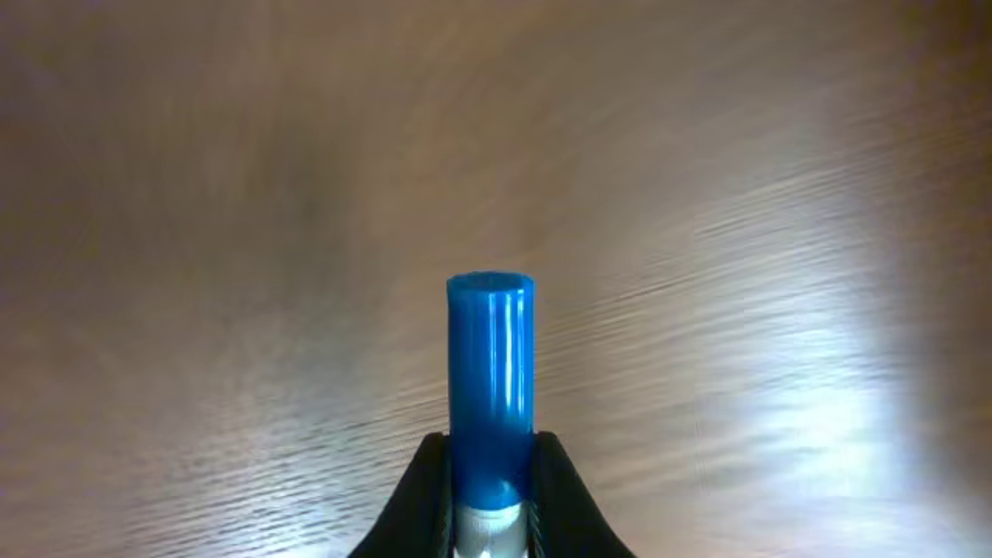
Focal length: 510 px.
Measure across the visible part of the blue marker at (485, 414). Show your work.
Actual size ≈ 1.4 cm
Edge pixels: (450, 414), (532, 414)
Size in pixels = 532 - 450 = 82 px
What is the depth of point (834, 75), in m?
0.115
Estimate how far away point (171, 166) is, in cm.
11.5
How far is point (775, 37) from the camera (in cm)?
11.2
